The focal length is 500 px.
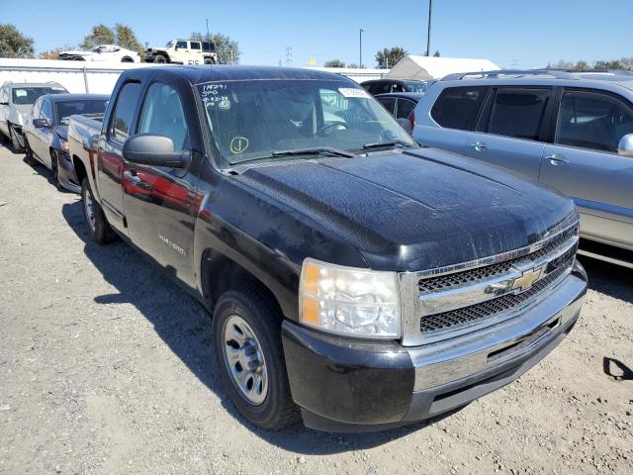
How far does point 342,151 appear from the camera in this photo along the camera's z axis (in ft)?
10.5

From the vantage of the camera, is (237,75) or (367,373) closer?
(367,373)

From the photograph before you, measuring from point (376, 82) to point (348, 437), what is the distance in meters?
14.1

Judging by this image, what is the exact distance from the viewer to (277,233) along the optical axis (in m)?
2.27

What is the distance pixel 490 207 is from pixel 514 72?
160 inches

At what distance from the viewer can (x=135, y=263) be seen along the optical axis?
16.8 feet

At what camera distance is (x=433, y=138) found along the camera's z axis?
19.7 ft

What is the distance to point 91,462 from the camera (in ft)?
8.18

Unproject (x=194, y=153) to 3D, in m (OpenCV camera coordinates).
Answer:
(-0.73, -0.50, 2.98)

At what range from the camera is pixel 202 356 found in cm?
343

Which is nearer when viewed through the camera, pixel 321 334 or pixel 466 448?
pixel 321 334

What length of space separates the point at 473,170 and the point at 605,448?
1665mm

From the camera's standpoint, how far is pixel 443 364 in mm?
2057

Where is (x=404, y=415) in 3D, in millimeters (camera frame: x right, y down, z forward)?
(369, 749, 2098)

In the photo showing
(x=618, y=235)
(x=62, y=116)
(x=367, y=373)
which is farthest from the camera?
(x=62, y=116)

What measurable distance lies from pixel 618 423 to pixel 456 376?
134cm

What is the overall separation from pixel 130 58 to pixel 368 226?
37.3 m

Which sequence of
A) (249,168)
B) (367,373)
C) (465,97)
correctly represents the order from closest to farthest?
(367,373) < (249,168) < (465,97)

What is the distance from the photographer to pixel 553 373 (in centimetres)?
321

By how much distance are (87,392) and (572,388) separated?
2.97m

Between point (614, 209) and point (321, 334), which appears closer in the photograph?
point (321, 334)

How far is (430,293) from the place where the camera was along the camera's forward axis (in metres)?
2.07

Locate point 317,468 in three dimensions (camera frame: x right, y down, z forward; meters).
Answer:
(0.01, 1.15, 2.46)
